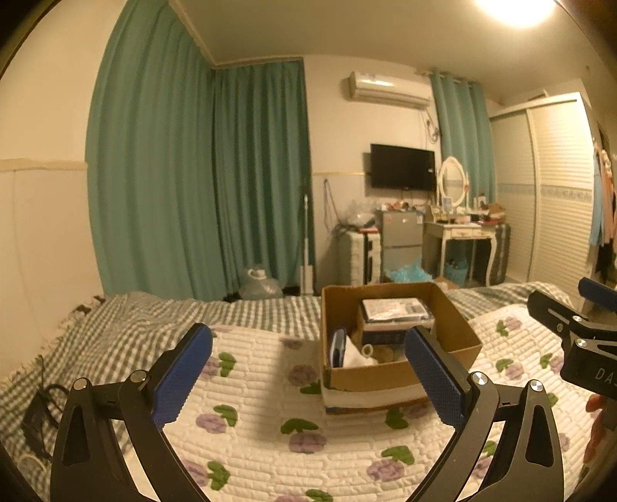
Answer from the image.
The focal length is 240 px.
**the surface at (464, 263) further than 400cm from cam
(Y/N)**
N

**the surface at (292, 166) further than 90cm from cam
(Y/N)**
Y

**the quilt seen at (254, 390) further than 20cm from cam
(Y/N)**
Y

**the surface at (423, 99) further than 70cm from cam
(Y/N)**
Y

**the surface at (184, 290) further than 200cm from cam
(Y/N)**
N

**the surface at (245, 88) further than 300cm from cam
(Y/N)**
N

